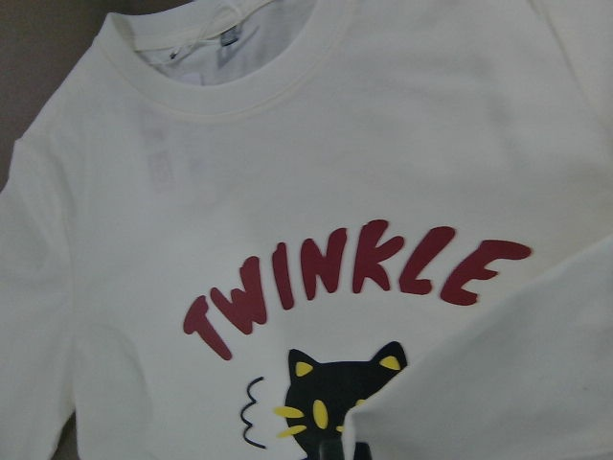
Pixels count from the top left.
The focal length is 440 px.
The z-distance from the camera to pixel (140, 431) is 0.346 meters.
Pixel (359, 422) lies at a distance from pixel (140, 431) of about 0.246 meters.
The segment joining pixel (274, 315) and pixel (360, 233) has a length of 0.084 meters.
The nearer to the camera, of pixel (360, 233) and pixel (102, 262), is pixel (360, 233).
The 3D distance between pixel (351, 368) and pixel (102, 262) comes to 0.207 meters.
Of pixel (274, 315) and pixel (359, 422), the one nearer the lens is pixel (359, 422).
